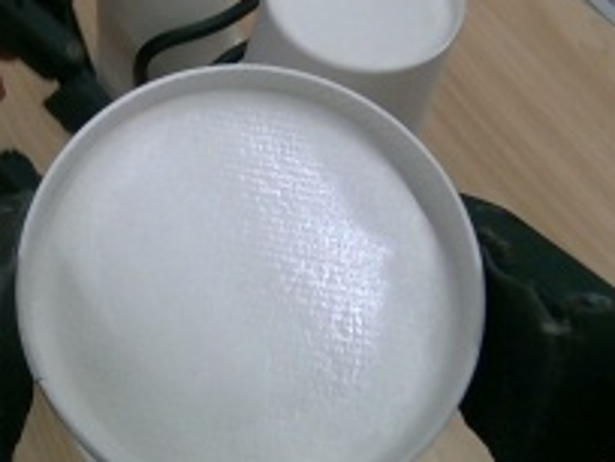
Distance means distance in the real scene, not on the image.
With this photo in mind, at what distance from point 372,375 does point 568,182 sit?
1.170 feet

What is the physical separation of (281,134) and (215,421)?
3.7 centimetres

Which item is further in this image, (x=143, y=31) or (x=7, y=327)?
(x=143, y=31)

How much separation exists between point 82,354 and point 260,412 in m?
0.022

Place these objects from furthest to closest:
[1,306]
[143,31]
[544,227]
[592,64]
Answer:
[592,64] > [544,227] > [143,31] > [1,306]

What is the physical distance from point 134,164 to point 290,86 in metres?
0.023

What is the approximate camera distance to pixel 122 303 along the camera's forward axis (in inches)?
3.04

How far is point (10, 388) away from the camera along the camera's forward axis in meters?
0.073

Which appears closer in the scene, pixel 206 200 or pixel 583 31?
pixel 206 200

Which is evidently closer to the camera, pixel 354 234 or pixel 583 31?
pixel 354 234

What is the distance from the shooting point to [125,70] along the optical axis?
0.289 metres

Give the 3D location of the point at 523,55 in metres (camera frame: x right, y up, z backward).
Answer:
(0.132, 0.110, -0.439)

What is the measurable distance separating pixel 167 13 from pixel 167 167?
0.195 m

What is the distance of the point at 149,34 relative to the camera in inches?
10.38

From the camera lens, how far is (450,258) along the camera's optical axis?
86mm

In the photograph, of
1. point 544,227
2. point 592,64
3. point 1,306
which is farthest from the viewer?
point 592,64

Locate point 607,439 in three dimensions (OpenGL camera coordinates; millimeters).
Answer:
(32, -23, -81)

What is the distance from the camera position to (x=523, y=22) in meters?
0.452

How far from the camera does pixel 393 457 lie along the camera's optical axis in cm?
7.7

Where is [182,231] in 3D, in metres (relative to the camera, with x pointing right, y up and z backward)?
(-0.016, 0.000, -0.081)

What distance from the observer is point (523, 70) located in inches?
17.09

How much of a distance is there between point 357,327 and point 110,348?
30 millimetres

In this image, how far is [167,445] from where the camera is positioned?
7.3 cm
